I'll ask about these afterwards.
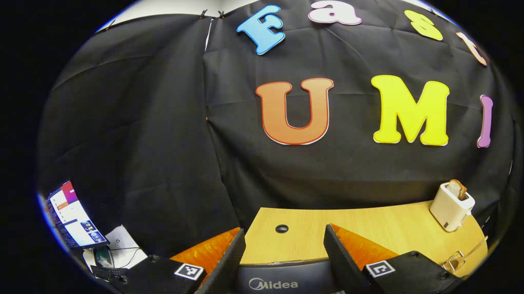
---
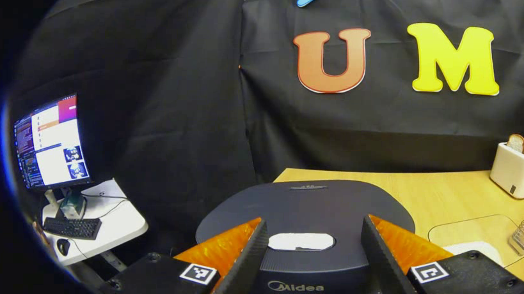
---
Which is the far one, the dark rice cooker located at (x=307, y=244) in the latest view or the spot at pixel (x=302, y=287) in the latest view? the dark rice cooker located at (x=307, y=244) in the latest view
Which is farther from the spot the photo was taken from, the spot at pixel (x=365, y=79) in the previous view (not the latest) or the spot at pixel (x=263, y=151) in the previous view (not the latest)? the spot at pixel (x=263, y=151) in the previous view (not the latest)
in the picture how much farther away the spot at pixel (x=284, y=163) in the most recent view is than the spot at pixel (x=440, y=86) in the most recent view approximately 0.504 metres
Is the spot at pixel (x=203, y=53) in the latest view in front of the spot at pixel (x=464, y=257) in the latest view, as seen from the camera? no
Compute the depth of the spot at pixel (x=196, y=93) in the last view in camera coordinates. approximately 0.854 metres
